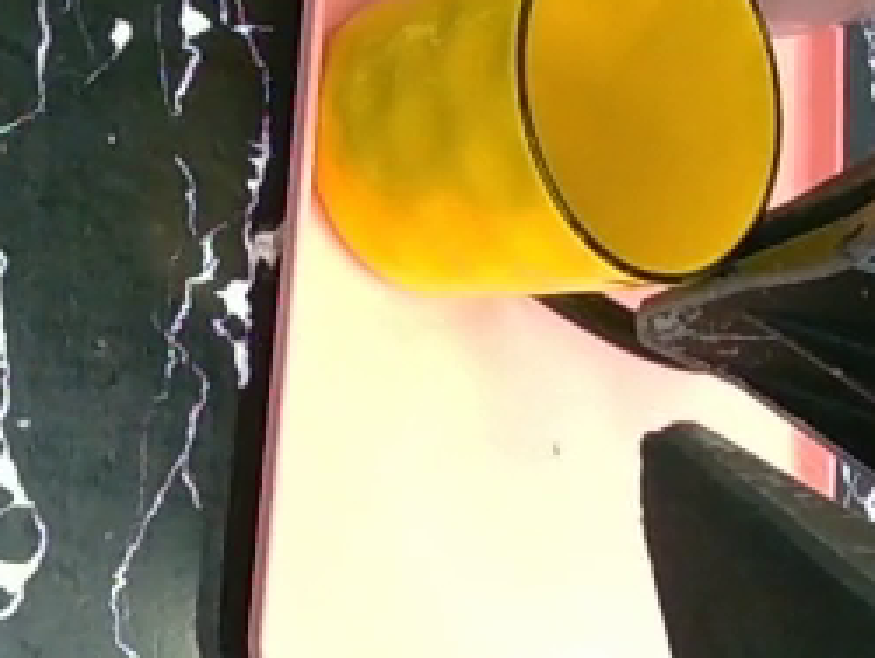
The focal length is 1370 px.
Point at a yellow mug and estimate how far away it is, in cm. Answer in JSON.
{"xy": [589, 141], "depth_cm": 35.5}
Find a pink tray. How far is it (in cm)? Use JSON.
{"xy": [449, 596], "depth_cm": 36.9}
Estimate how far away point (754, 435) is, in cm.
44.6
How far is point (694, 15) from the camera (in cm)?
33.2
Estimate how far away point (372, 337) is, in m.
0.361
